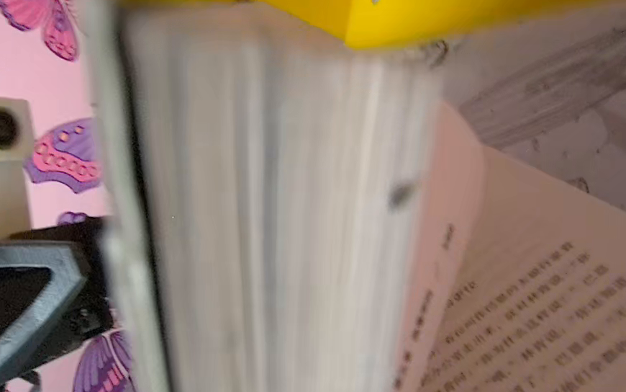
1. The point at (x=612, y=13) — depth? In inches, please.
9.2 inches
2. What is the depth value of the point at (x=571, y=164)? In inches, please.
9.2 inches
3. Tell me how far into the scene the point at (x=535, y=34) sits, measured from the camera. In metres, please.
0.265 metres
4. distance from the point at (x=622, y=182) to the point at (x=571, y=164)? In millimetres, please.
25 millimetres
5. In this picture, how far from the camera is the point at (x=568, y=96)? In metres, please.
0.242 metres
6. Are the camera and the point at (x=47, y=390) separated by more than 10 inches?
Yes
